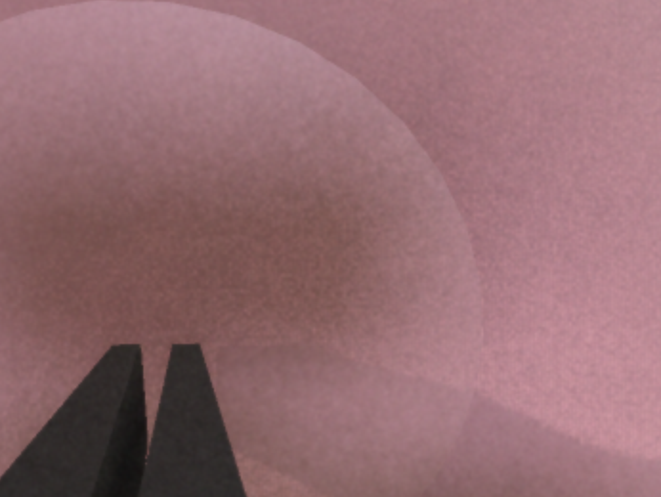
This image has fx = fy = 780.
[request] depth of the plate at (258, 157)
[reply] 3.3 inches.
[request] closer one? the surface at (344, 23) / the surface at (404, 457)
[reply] The surface at (344, 23).
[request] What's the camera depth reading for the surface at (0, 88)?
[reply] 3.1 inches.
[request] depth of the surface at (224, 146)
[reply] 3.3 inches.
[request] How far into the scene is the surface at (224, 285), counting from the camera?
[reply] 3.5 inches.
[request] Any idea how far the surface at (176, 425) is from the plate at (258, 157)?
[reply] 1.2 inches.
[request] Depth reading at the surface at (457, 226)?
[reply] 3.5 inches.
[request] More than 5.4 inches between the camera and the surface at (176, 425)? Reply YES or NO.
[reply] NO.
